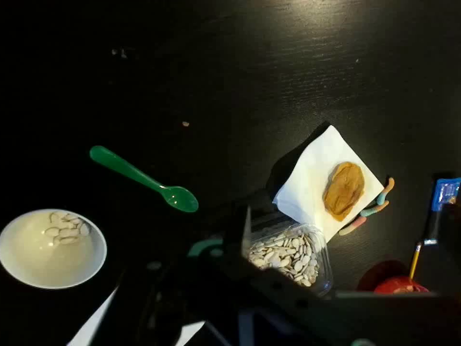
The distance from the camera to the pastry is 57.4 cm.
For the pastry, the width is 6.2 cm.
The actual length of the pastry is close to 8.9 cm.
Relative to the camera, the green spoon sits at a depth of 48.7 cm.
